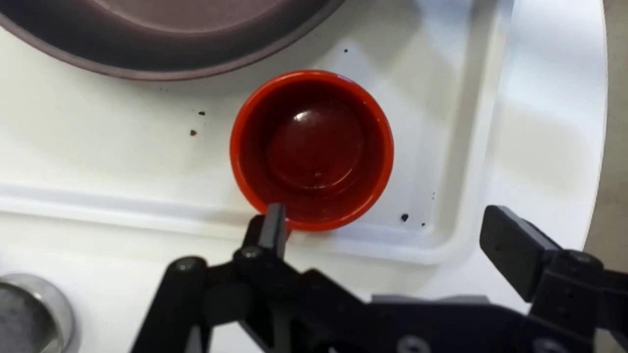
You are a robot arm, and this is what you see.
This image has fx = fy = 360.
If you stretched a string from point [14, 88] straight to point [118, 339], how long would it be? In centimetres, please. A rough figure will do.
About 23 centimetres

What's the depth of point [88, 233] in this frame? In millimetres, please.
About 308 millimetres

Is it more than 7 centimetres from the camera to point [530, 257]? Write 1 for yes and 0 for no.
1

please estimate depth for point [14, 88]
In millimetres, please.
About 288 millimetres

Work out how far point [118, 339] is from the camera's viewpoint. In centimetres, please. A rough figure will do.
About 33 centimetres

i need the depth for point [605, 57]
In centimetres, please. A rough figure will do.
About 27 centimetres

